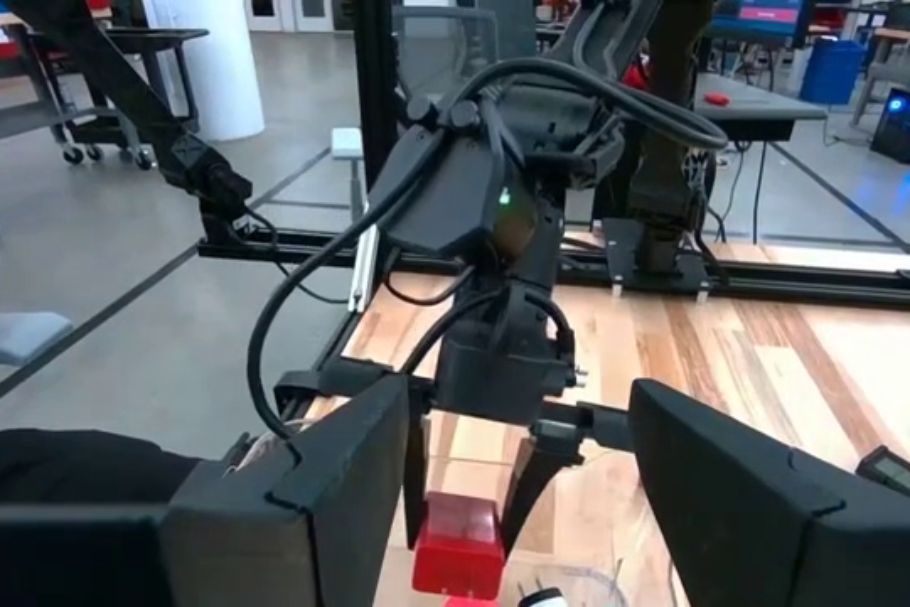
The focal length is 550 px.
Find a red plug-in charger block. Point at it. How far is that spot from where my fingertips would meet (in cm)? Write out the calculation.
Where the fingertips would meet: pixel (521, 399), depth ≈ 10.9 cm
Red plug-in charger block: pixel (459, 564), depth ≈ 27.9 cm
Forward = object depth - fingertip depth = 27.9 - 10.9 = 17.0 cm
Right of the fingertips ≈ -1.5 cm
Down from the fingertips ≈ 11.3 cm
Distance = √(forward² + right² + down²) = √(17.0² + (-1.5)² + 11.3²) = 20.5 cm
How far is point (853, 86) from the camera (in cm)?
535.9
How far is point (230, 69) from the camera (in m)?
3.892
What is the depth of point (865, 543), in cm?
5.1
